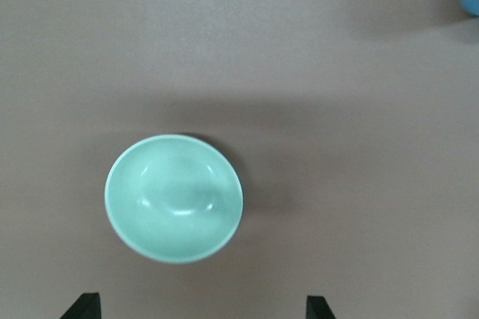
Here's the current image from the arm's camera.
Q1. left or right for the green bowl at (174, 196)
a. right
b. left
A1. b. left

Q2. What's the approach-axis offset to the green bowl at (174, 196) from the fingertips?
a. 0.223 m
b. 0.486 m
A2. a. 0.223 m

